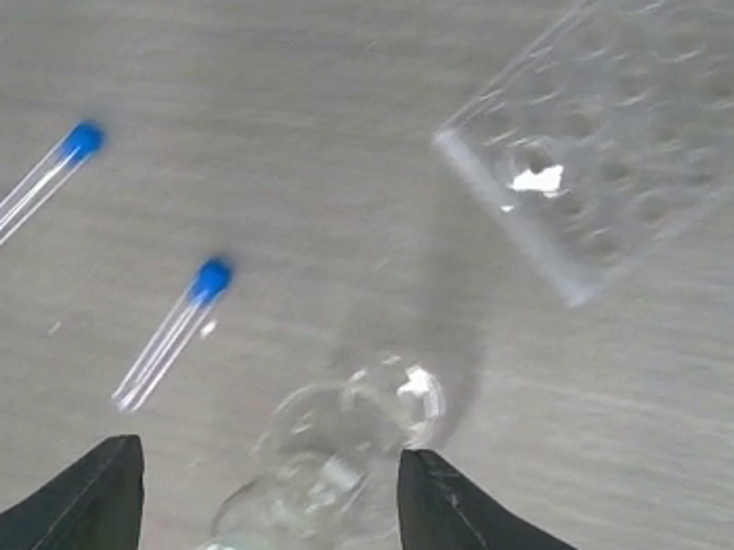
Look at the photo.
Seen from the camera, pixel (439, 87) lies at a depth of 31.5 cm.
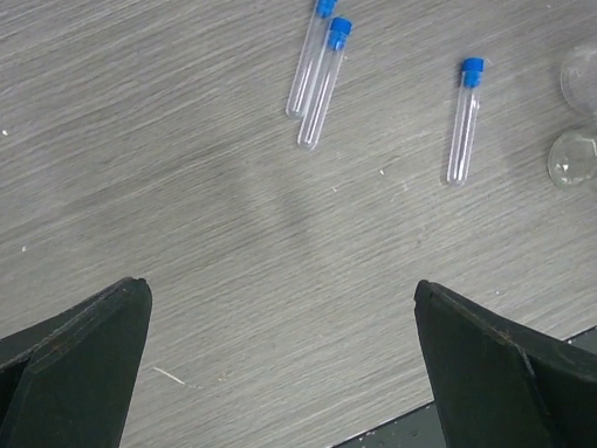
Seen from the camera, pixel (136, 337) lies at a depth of 13.5 cm.
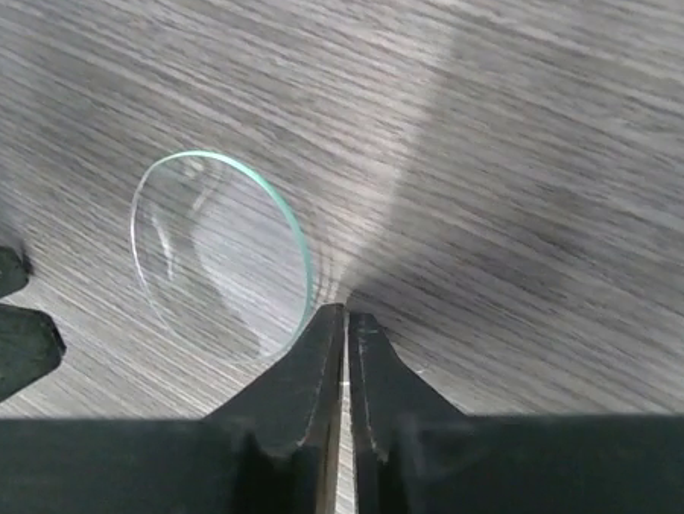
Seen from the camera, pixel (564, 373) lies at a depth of 13.2 cm.
